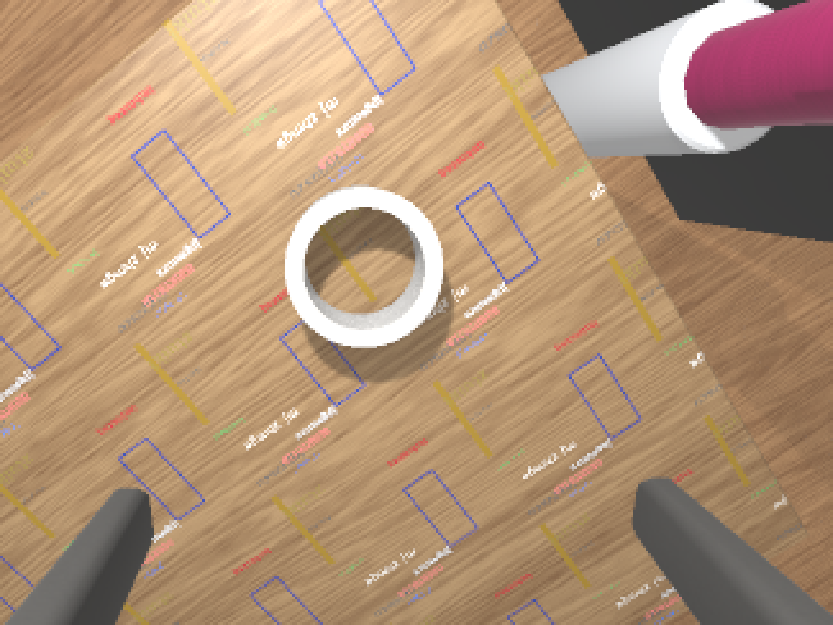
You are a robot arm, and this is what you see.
What depth does the camera see the roll of tape at column 393, row 313 at? Round it.
Answer:
approximately 17 in
What depth does the camera see the surface at column 126, row 329 at? Round it.
Answer:
approximately 18 in
What depth does the camera see the surface at column 334, row 47 at? Round it.
Answer:
approximately 16 in
The surface at column 126, row 329, left of the hand or right of it?
Answer:
left
